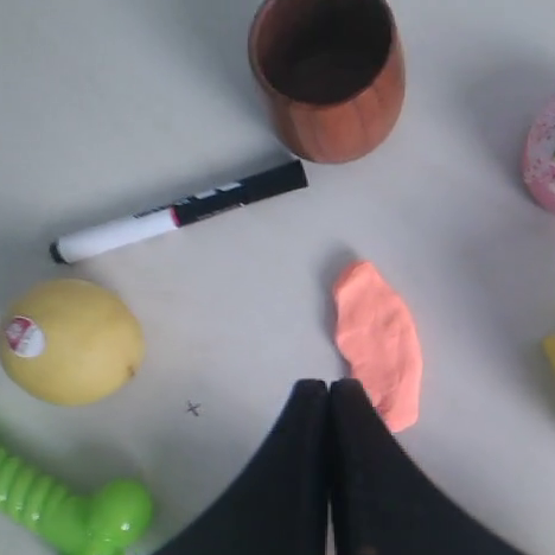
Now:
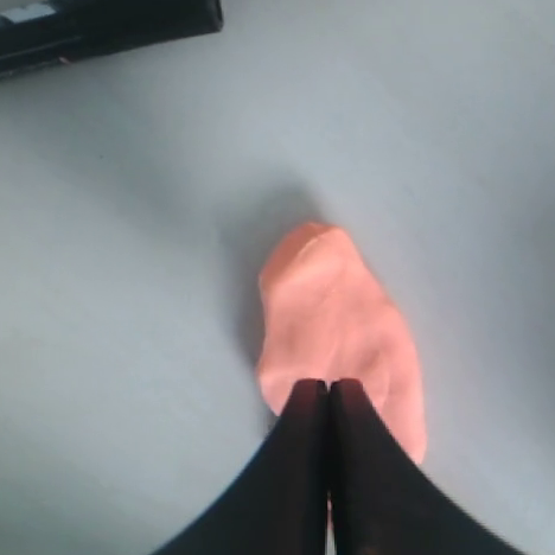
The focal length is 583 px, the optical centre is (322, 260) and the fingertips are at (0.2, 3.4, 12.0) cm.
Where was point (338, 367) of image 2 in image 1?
[374, 326]
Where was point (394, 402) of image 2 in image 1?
[403, 340]
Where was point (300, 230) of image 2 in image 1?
[350, 265]
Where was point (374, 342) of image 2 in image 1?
[390, 311]
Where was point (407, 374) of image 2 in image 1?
[408, 325]
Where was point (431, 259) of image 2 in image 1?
[413, 273]
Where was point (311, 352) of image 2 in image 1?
[361, 321]
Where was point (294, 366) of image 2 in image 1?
[353, 330]
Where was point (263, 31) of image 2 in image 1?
[327, 185]
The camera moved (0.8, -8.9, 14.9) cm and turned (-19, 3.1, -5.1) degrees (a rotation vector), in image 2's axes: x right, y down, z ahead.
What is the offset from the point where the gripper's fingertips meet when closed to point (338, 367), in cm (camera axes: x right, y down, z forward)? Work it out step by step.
In image 1: (374, 326)
Lens distortion: small
Corrected for the turn = (374, 326) rotated by (19, -3.1, 5.1) degrees = (345, 134)
Parallax in y = 134 - 367 = -233 px
Pixels from centre = 134 - 260 = -126 px
Depth = (focal length · move down - pixels from centre · move ahead) / parallax = (583 · (-8.9) - (-126) · 14.9) / (-233) = (-5188.7 - (-1877.4)) / (-233) = -3311.3 / (-233) = 14.2 cm
Right of the camera = (x - centre x) · depth / focal length = (338 - 322) · 14.2 / 583 = 0.4 cm
Down from the camera = (y - centre y) · depth / focal length = (367 - 260) · 14.2 / 583 = 2.6 cm
From the fingertips = (right, down, depth) - fingertips = (0.4, 2.6, 14.2) - (0.2, 3.4, 12.0) = (0.2, -0.8, 2.2) cm
Would closing now pinch that exact spot? no
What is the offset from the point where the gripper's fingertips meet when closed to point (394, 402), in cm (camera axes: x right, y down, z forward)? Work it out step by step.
In image 1: (403, 340)
Lens distortion: small
Corrected for the turn = (403, 340) rotated by (19, -3.1, 5.1) degrees = (373, 151)
Parallax in y = 151 - 402 = -251 px
Pixels from centre = 151 - 260 = -109 px
Depth = (focal length · move down - pixels from centre · move ahead) / parallax = (583 · (-8.9) - (-109) · 14.9) / (-251) = (-5188.7 - (-1624.1)) / (-251) = -3564.6 / (-251) = 14.2 cm
Right of the camera = (x - centre x) · depth / focal length = (394 - 322) · 14.2 / 583 = 1.8 cm
Down from the camera = (y - centre y) · depth / focal length = (402 - 260) · 14.2 / 583 = 3.5 cm
From the fingertips = (right, down, depth) - fingertips = (1.8, 3.5, 14.2) - (0.2, 3.4, 12.0) = (1.6, 0.1, 2.2) cm
Would closing now pinch that exact spot? no
